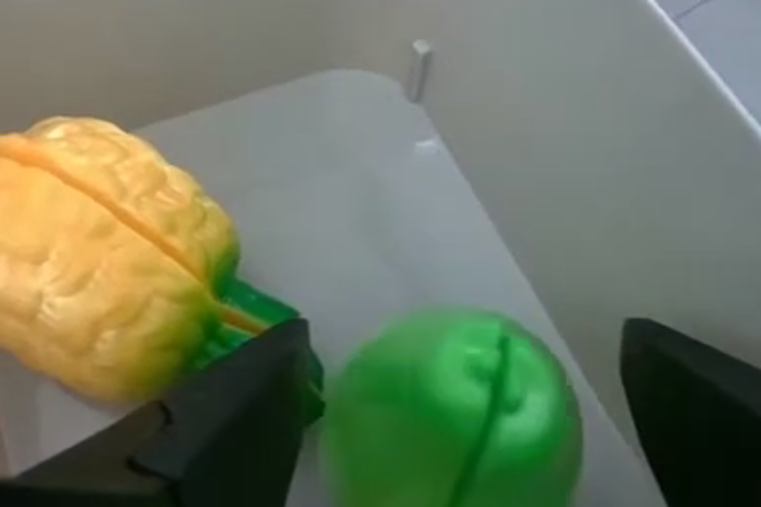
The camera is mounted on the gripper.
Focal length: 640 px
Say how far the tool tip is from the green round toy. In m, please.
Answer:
0.023 m
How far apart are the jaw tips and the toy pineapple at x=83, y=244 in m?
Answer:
0.068 m
